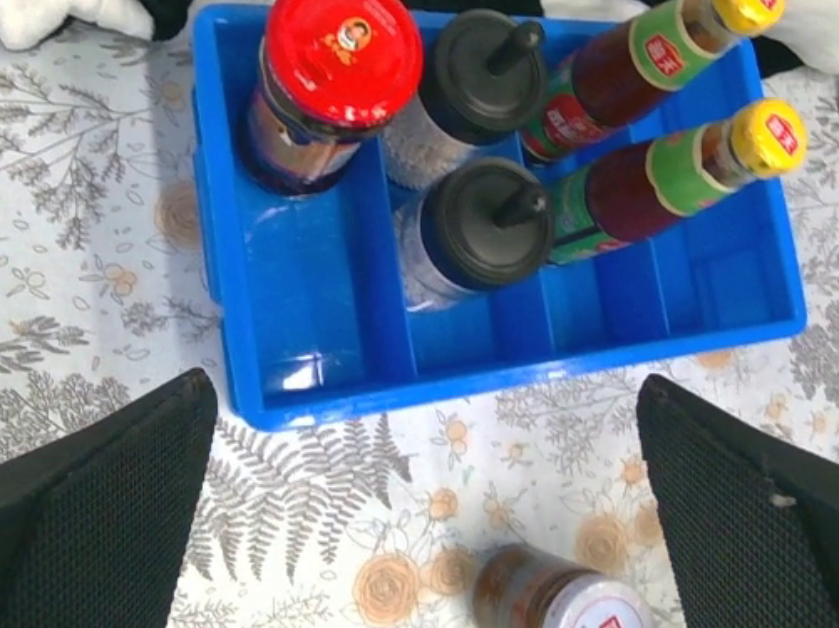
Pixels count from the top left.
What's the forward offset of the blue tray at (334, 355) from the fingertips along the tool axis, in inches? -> approximately 6.2 in
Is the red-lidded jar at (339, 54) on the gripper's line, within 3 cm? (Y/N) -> N
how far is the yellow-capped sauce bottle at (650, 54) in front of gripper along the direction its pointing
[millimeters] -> approximately 233 mm
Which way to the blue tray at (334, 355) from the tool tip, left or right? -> left
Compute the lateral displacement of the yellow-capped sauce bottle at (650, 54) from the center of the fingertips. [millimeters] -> right by 105 mm
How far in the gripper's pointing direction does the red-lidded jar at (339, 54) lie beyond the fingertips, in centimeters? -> approximately 17.8 cm
